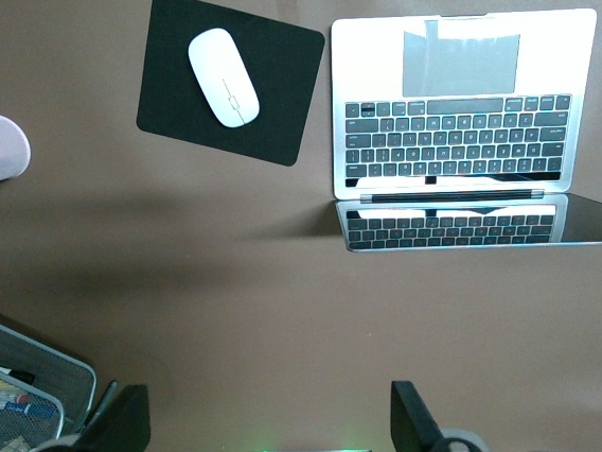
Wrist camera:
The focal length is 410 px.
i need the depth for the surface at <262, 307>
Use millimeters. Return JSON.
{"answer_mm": 580}
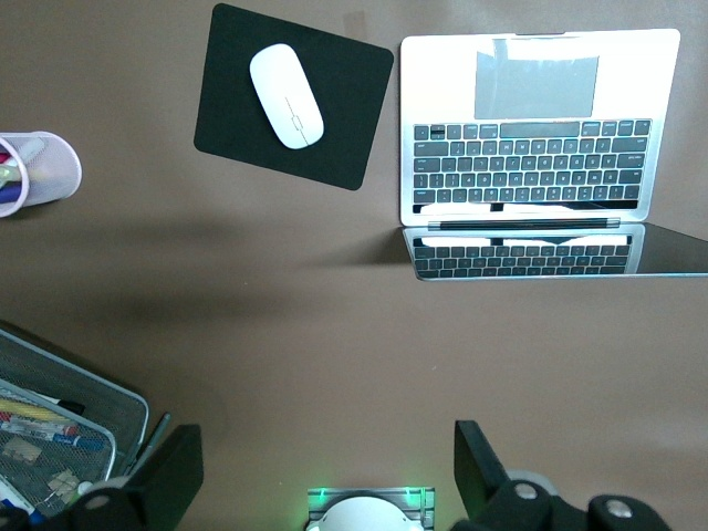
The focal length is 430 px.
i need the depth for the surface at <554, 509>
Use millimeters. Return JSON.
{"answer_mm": 100}
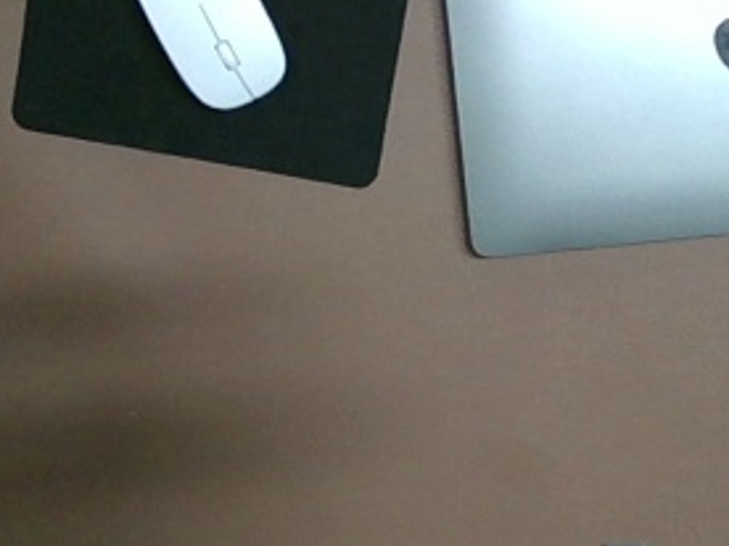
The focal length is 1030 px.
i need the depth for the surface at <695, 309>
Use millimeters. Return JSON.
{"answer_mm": 565}
